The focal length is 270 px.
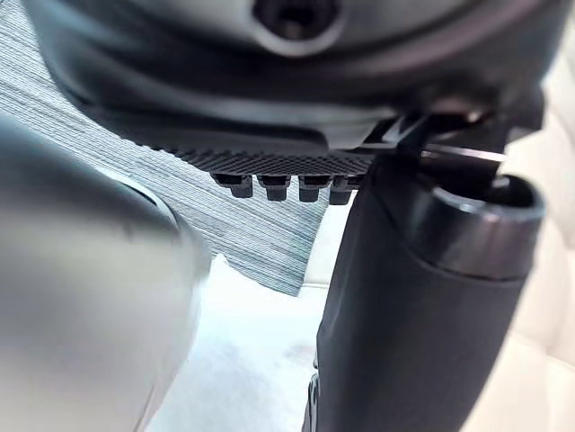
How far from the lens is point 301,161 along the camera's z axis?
0.247 ft

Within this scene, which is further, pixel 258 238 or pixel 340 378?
pixel 258 238

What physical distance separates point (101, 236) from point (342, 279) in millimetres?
73

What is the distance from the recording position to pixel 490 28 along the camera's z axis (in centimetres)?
3.7

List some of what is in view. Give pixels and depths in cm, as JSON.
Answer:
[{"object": "white cushion", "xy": [243, 361], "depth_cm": 27.5}]

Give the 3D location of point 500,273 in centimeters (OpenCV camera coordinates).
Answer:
(3.5, 0.7, 4.6)

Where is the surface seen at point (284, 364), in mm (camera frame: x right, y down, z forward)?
(-14, 126, 254)

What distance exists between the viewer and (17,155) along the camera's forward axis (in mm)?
62

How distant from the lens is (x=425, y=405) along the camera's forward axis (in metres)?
0.06

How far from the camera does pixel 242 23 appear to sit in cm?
3.9

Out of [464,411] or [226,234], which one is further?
[226,234]

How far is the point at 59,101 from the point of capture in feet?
1.68

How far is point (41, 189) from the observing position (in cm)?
6.5

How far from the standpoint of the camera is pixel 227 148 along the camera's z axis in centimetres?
6.7

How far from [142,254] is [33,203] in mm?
42

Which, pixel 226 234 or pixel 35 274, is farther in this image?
pixel 226 234

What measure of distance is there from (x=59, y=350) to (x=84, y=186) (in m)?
0.04

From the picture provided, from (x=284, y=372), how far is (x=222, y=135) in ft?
0.81
